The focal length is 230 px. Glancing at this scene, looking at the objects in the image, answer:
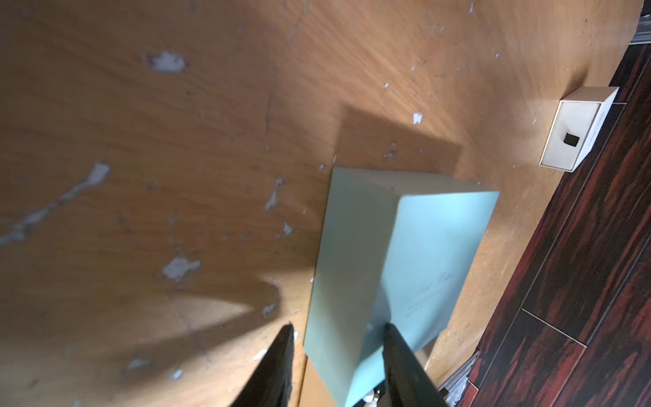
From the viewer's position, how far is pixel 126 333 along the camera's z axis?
0.219 ft

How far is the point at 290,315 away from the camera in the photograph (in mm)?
108

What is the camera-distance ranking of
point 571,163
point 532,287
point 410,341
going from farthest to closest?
point 532,287 → point 571,163 → point 410,341

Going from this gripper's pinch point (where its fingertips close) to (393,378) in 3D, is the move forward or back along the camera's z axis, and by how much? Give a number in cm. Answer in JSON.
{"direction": "back", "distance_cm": 1.7}

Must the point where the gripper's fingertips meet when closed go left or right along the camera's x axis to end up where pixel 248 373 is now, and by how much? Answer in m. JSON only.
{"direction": "left", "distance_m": 0.038}

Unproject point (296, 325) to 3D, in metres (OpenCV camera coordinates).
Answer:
(-0.017, 0.056, 0.112)

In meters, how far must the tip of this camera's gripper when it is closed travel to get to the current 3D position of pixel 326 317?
0.007

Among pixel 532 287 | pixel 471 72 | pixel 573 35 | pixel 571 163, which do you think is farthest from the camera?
pixel 532 287

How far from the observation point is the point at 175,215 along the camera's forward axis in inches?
2.55

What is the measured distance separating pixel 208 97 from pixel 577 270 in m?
0.724

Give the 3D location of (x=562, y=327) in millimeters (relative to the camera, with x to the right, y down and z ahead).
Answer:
(508, 252, 496)

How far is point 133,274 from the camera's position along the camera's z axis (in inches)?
2.48

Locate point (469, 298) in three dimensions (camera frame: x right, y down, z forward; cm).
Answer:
(20.3, 12.9, 33.3)

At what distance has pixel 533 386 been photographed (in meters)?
0.521

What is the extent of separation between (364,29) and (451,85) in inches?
2.78

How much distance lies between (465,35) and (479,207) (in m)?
0.085

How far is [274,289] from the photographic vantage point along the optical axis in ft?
0.316

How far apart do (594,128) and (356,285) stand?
15.18 inches

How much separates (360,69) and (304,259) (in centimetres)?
7.6

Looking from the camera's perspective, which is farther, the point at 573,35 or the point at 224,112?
the point at 573,35

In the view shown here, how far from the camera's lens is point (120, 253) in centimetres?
6.0

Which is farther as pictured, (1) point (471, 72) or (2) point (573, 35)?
(2) point (573, 35)

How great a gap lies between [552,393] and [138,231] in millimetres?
795

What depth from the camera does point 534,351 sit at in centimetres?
52.3

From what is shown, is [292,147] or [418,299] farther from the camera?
[418,299]

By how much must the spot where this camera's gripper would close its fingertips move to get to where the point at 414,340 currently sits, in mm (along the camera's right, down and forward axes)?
(43, 14, 20)

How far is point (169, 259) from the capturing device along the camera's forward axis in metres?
0.067
